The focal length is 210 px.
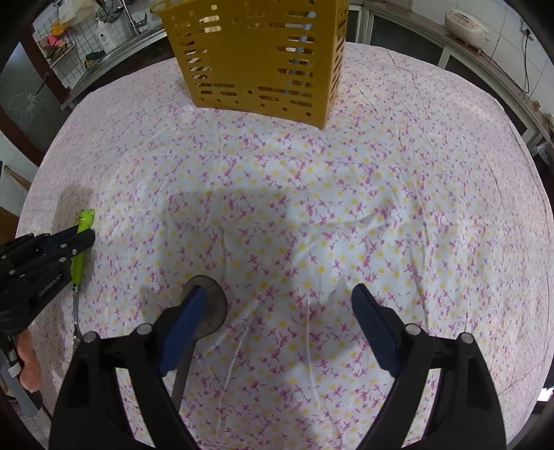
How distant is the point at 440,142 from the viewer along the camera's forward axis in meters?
0.168

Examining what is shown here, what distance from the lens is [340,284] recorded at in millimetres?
131

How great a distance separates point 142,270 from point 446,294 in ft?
0.782

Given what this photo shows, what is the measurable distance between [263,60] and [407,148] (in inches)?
5.93

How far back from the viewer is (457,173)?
0.154 meters

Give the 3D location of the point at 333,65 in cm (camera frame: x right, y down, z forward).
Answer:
(4.2, -12.2, 12.3)

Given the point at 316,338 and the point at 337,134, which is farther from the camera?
the point at 337,134

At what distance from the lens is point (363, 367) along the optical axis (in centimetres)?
11.0

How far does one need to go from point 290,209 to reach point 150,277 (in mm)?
119

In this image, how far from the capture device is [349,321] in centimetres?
12.2

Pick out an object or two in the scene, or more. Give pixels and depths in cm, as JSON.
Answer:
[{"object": "white floral tablecloth", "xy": [381, 208], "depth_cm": 14.7}, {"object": "yellow slotted utensil holder", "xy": [260, 59], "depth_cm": 13.2}, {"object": "metal spoon", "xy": [211, 305], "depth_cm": 12.0}]

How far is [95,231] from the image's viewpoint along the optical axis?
15.9cm

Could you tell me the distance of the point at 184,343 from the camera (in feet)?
0.248

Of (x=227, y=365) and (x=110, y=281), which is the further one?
(x=110, y=281)

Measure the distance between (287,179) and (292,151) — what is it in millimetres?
29

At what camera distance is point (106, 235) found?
157mm

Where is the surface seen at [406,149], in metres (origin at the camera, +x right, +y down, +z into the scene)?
(0.121, -0.074, 0.166)
